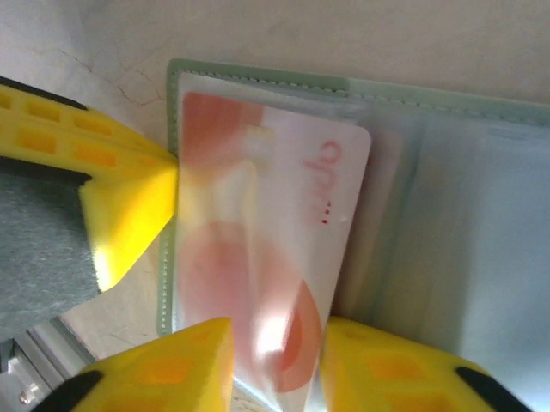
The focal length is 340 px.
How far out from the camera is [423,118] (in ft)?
0.235

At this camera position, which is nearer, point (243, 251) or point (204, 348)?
point (204, 348)

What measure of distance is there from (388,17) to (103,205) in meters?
0.075

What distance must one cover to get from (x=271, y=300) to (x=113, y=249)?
1.71 inches

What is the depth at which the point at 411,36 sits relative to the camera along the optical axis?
2.73 inches

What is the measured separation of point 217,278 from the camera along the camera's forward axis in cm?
10.4

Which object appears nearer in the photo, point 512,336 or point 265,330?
point 512,336

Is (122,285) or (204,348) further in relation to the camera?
(122,285)

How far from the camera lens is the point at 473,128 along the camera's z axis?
67 mm

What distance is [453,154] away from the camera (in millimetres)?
70

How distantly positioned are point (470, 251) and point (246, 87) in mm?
66

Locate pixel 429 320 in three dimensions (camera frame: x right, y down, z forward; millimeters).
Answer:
(38, 27, 81)

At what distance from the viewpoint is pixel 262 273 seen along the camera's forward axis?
3.67 inches

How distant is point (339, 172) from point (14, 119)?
0.079 metres

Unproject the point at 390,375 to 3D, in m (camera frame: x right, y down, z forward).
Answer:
(0.025, 0.035, 0.069)

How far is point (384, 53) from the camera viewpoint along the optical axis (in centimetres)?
7.3

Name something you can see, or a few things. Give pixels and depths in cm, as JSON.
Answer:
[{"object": "holder", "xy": [258, 79], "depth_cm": 9.1}, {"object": "card", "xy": [258, 223], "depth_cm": 9.0}]

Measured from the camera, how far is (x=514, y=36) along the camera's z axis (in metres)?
0.061
